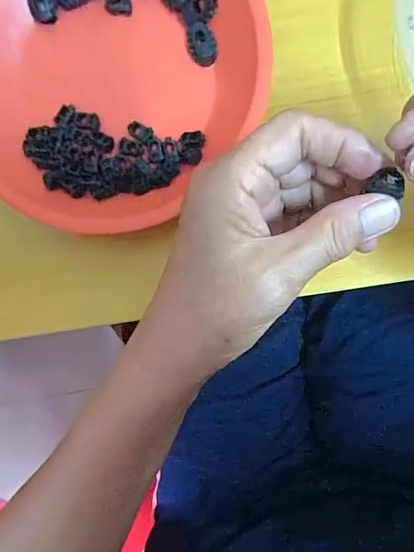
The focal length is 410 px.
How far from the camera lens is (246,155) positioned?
0.169 meters

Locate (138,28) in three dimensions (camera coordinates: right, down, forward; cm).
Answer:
(-4.1, -15.4, 30.1)

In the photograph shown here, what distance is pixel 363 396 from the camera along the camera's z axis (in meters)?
0.377

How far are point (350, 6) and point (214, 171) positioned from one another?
0.629 ft

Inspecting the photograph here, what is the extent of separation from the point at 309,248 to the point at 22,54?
241 millimetres

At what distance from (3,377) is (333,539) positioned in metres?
0.759

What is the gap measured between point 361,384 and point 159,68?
312mm

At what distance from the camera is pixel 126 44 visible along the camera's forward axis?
0.302m

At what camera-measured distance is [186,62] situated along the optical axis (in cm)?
29.3

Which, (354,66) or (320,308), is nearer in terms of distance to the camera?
(354,66)

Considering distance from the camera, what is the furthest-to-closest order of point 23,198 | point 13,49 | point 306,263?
point 13,49 > point 23,198 > point 306,263

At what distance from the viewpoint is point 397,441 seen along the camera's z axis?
1.165ft

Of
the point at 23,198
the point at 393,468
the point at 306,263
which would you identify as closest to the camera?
the point at 306,263

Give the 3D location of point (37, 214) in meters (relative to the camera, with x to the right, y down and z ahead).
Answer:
(-0.099, -0.033, 0.270)

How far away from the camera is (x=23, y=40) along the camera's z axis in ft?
0.997

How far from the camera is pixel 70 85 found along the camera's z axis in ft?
0.988

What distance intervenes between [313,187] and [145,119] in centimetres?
13.3

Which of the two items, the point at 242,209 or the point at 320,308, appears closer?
the point at 242,209

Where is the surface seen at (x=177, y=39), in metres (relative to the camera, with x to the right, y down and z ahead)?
(-0.016, -0.147, 0.295)

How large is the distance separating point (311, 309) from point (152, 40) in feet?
0.831

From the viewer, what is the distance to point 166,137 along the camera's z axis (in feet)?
0.937

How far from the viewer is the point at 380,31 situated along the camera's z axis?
0.277m

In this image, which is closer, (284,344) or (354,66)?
(354,66)
